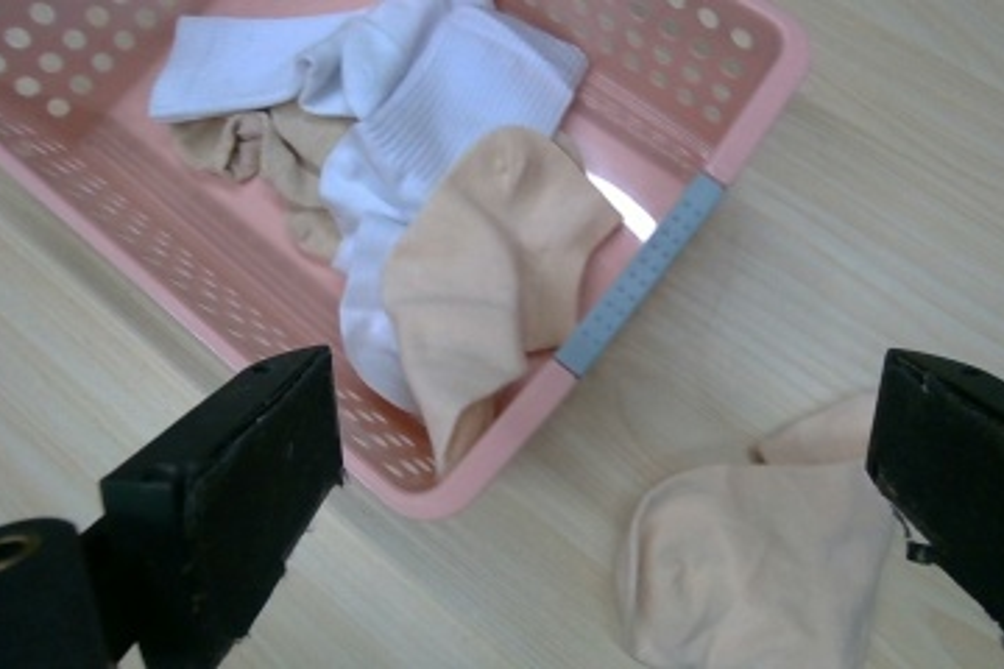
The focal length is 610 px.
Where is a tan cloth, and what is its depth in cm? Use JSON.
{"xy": [483, 268], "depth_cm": 24.1}
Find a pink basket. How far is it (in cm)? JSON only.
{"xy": [698, 62], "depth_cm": 24.7}
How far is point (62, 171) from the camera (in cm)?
24.6
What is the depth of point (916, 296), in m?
0.268
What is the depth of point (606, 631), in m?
0.247
